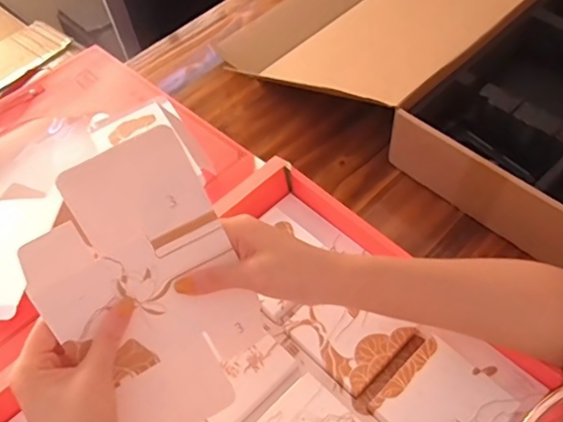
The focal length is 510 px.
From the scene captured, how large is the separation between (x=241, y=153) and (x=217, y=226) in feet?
0.857

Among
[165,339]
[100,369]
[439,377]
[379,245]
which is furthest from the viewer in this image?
[379,245]

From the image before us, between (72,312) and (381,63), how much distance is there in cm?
48.0

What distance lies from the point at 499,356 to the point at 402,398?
0.319ft

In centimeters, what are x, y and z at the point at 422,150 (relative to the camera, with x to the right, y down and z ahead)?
(15.3, -6.5, 55.3)

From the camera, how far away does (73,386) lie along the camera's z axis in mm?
320

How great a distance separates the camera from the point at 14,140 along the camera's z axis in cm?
69.4

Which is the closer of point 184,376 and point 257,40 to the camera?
point 184,376

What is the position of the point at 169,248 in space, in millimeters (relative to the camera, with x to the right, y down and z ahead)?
(-80, 27, 363)

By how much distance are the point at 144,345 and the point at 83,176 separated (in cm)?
12.6

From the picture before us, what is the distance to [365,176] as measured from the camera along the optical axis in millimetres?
613

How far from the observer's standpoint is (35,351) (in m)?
0.332

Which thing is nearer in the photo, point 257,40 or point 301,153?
point 301,153

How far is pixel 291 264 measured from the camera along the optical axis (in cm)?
36.0

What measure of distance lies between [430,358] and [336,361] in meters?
0.078

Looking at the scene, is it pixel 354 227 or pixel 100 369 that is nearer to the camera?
pixel 100 369

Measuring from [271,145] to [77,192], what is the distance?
0.349 metres

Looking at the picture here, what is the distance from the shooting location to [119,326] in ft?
1.130

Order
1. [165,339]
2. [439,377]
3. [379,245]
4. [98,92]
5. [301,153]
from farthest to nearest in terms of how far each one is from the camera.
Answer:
[98,92]
[301,153]
[379,245]
[439,377]
[165,339]

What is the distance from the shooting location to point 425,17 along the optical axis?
70.3cm

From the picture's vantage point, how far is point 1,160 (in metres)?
0.680

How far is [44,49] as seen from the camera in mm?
1394

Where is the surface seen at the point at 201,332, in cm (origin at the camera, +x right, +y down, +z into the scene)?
(-6.0, 9.1, 37.6)
